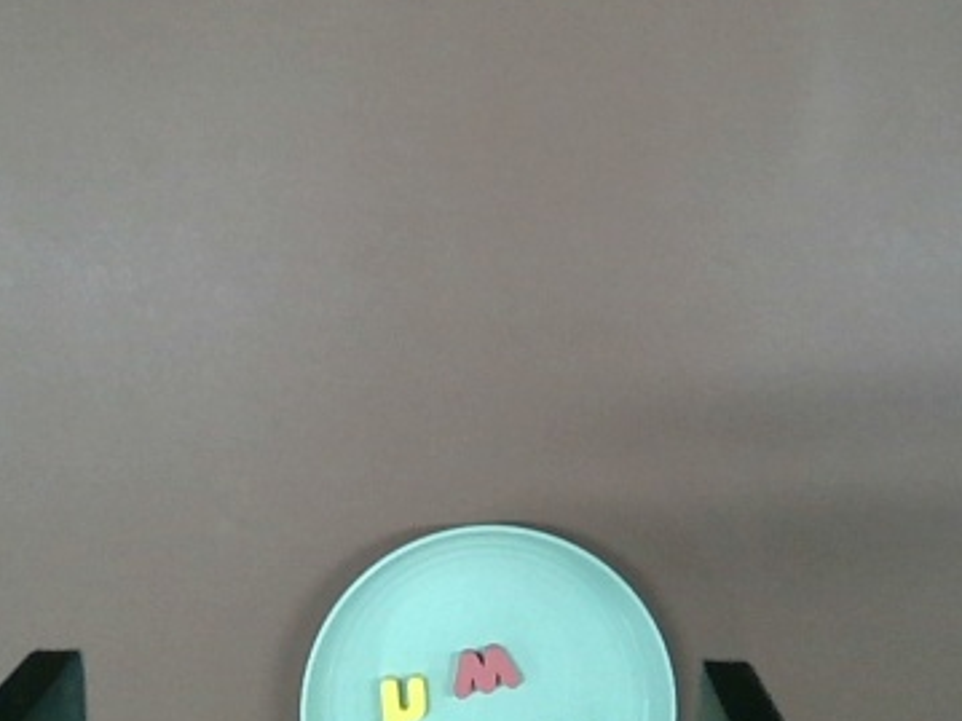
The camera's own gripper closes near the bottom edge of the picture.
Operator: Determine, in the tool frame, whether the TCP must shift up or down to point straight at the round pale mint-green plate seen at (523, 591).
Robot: Go down.
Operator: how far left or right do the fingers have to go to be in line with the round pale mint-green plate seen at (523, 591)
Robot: Just about 4.5 cm to the right.
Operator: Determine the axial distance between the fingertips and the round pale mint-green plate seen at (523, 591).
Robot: I'd say 39.8 cm.
